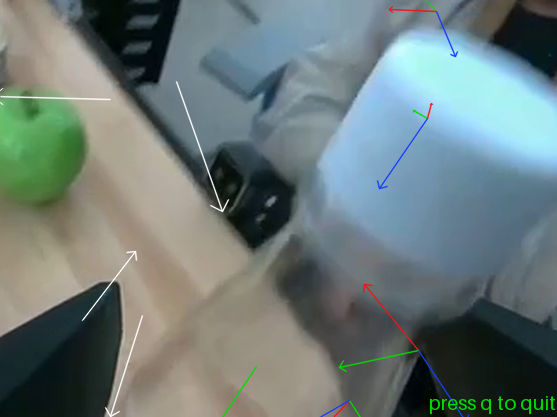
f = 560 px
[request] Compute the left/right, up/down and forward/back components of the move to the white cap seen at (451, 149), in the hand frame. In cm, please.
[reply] right: 1.8 cm, up: 3.8 cm, back: 3.0 cm
